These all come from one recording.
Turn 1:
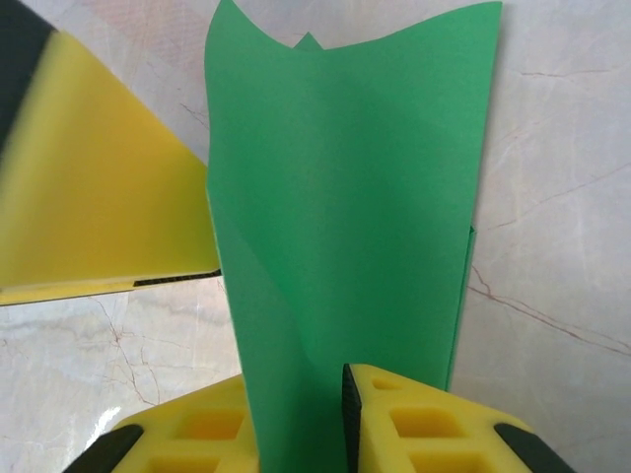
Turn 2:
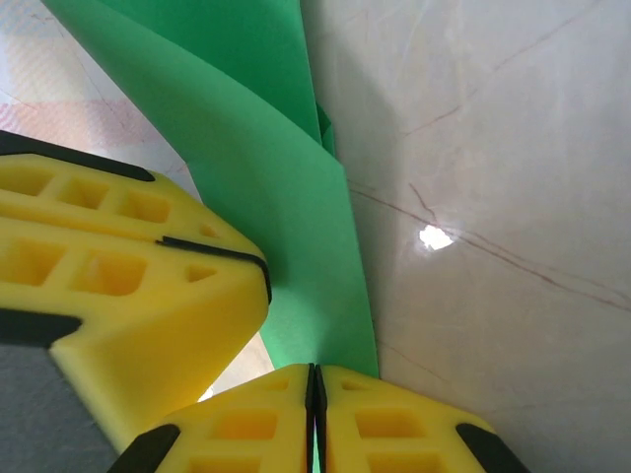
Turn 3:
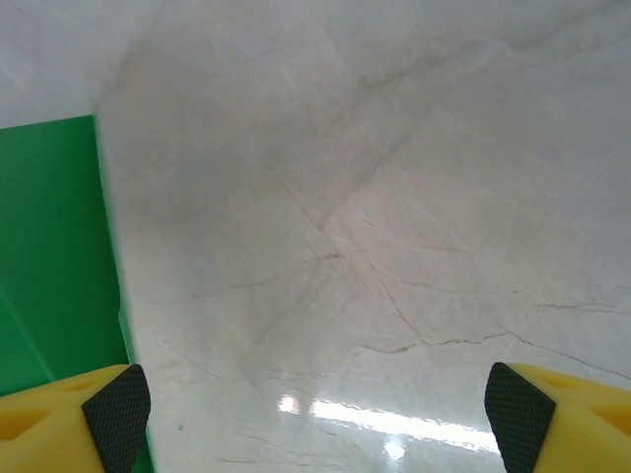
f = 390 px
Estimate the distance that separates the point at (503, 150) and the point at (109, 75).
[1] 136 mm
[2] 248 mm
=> [2]
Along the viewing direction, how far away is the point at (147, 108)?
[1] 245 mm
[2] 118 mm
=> [1]
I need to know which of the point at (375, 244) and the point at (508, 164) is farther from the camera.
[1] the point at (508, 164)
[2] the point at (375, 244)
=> [2]
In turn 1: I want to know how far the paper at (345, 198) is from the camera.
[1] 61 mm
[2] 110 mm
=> [2]
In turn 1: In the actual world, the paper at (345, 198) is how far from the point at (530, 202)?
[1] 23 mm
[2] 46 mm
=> [2]
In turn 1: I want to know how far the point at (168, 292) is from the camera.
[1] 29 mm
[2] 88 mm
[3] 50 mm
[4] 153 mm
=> [4]
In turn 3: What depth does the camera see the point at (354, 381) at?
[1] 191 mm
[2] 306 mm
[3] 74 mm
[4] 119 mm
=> [1]
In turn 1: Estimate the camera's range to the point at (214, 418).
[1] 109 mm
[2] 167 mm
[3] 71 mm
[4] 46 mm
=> [3]
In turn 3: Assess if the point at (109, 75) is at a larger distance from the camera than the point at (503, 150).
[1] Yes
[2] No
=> [1]
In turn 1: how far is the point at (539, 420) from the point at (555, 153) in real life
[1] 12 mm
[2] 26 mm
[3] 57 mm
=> [3]
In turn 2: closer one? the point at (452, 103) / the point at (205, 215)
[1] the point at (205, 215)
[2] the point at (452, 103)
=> [2]
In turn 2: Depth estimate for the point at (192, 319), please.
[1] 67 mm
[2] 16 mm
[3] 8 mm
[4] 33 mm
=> [1]
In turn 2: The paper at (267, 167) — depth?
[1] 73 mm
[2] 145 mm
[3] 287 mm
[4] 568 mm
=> [1]
